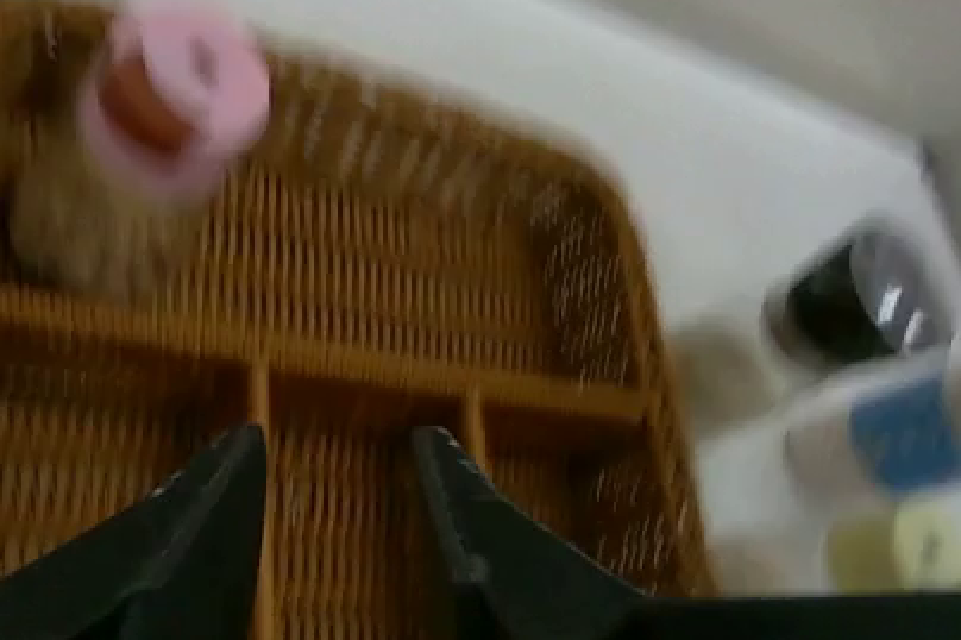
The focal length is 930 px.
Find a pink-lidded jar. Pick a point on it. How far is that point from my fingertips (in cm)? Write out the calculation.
Where the fingertips would meet: pixel (333, 447), depth ≈ 14.9 cm
Pink-lidded jar: pixel (108, 205), depth ≈ 27.7 cm
Forward = object depth - fingertip depth = 27.7 - 14.9 = 12.8 cm
Right of the fingertips ≈ -7.2 cm
Down from the fingertips ≈ -5.8 cm
Straight-line distance = √(forward² + right² + down²) = √(12.8² + (-7.2)² + (-5.8)²) = 15.8 cm
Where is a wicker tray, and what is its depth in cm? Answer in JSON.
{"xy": [410, 265], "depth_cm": 41.3}
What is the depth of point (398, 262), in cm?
41.0
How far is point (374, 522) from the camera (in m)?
0.35
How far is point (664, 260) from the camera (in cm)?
52.4
